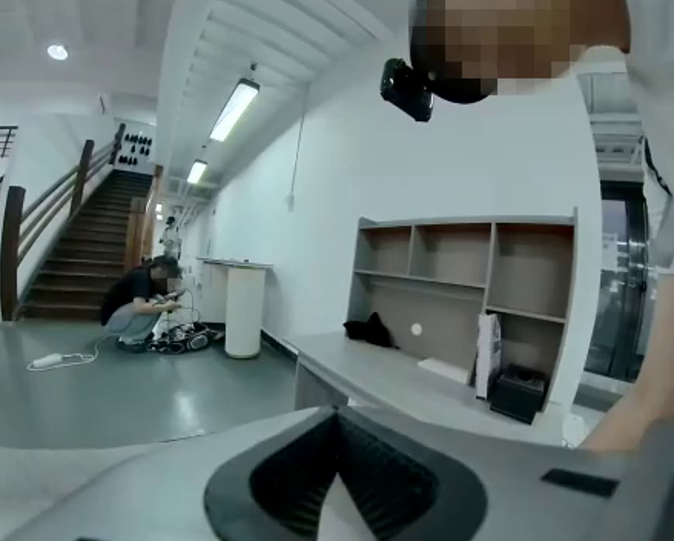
Pixel (320, 85) appears at a camera distance of 186 centimetres.
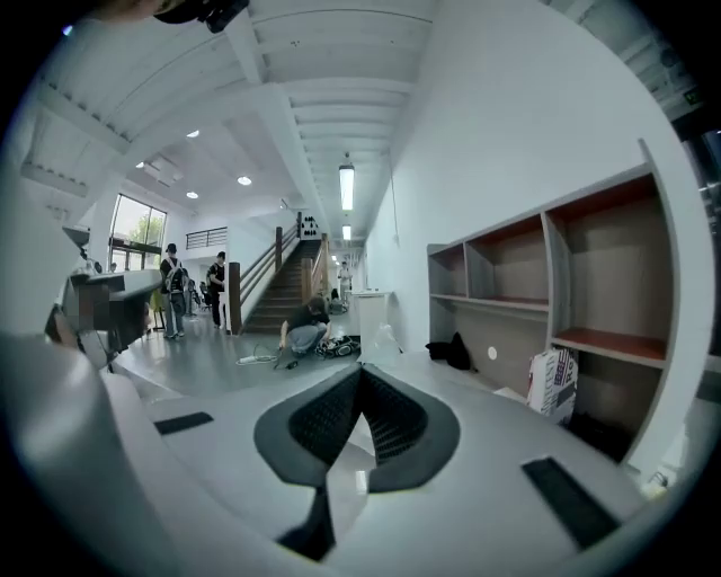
Pixel (252, 307) appears at a camera distance of 339 centimetres.
